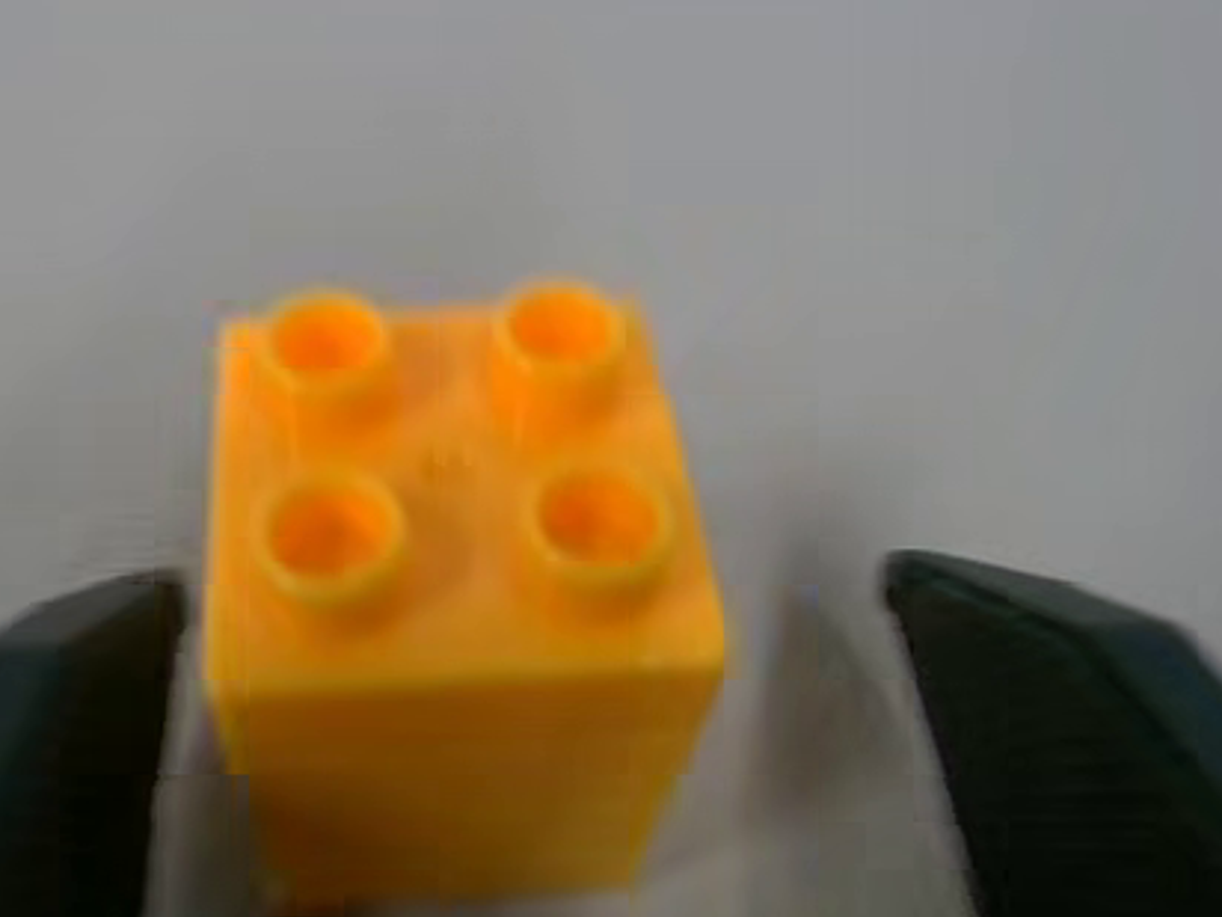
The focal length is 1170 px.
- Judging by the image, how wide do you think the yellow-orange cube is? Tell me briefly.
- The yellow-orange cube: about 3.4cm.
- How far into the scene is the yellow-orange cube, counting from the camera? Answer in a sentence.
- I'd say 7.5cm.
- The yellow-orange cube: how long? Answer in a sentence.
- It comes to about 5.0cm.
